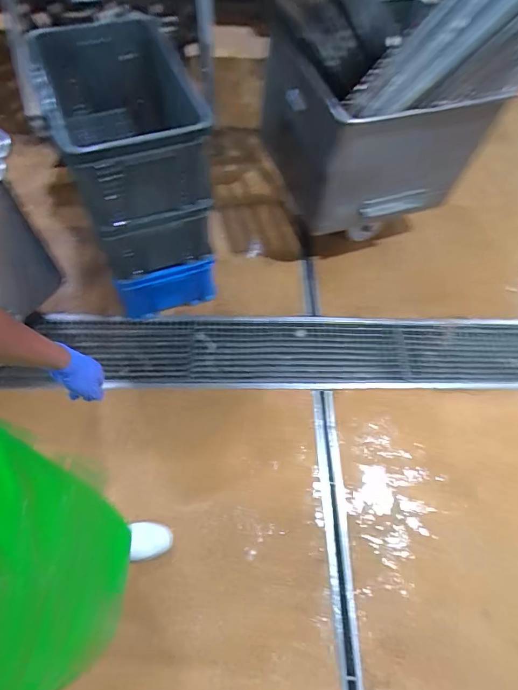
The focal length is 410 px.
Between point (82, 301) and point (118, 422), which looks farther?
point (82, 301)

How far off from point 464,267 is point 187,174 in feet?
3.81

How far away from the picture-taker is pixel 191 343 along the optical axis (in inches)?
55.30

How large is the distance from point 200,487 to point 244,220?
93.8 centimetres

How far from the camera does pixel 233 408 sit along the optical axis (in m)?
1.27

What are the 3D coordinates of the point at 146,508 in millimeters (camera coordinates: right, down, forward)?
(-312, 456, 1151)

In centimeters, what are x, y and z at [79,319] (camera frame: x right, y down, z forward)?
(-59.8, -8.4, 138.2)

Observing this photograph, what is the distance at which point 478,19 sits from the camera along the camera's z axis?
1.12 meters

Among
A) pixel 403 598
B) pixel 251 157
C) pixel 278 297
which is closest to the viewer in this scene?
pixel 403 598

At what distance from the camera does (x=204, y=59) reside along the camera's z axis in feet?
5.71

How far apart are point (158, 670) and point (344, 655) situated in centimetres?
46.2

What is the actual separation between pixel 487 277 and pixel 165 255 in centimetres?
126.6

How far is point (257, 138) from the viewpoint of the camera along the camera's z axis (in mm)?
1696

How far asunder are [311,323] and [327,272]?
24.4 cm

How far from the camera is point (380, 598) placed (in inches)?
43.52

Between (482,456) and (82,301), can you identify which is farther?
(82,301)

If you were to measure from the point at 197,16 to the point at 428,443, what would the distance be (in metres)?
1.61

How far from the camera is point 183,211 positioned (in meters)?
1.09

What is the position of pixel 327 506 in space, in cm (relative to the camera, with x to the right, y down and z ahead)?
(20.1, 47.3, 121.0)

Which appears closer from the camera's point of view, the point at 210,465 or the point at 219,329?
the point at 210,465

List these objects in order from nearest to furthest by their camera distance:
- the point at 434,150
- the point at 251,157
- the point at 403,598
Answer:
the point at 403,598 → the point at 434,150 → the point at 251,157

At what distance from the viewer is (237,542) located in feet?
3.77

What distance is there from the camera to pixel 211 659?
1028mm
